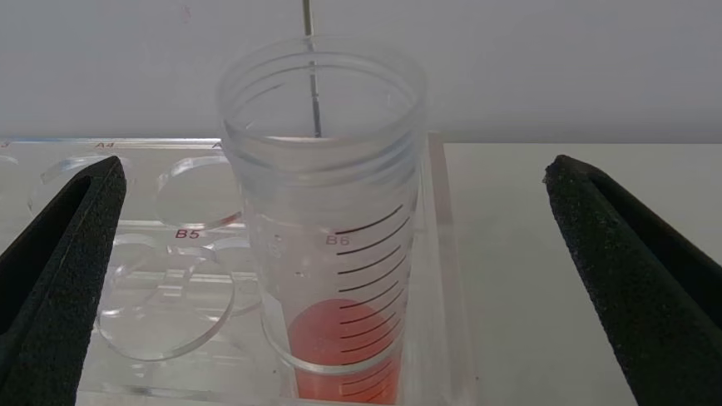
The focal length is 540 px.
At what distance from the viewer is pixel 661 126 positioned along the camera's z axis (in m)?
0.285

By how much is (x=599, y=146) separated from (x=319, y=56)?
154 mm

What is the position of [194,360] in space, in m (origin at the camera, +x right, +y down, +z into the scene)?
(-0.059, 0.056, 0.186)

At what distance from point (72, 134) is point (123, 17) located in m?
0.084

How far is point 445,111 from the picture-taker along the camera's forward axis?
0.907ft

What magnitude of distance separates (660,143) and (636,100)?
0.112ft

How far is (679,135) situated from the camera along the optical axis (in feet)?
0.948

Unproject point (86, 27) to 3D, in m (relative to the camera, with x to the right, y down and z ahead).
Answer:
(-0.134, -0.086, 0.245)

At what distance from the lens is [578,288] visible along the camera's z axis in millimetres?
228

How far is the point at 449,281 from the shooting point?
0.225 meters

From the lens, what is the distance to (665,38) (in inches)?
9.97

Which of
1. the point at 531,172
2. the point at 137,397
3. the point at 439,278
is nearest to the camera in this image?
the point at 137,397

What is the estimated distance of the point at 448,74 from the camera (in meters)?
0.263

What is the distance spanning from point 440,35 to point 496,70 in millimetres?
33

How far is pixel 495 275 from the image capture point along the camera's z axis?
23.2 cm

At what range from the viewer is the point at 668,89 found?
0.886 ft

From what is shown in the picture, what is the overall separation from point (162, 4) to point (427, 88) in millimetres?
132

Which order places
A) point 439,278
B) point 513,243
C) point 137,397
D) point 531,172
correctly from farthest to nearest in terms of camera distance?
point 531,172, point 513,243, point 439,278, point 137,397

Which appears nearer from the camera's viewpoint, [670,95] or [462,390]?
[462,390]

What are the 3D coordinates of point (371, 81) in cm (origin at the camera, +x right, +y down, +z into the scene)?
(0.4, -6.0, 26.5)

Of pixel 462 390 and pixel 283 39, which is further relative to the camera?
pixel 283 39

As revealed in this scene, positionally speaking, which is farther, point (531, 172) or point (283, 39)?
point (531, 172)

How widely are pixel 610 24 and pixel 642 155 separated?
0.247 ft
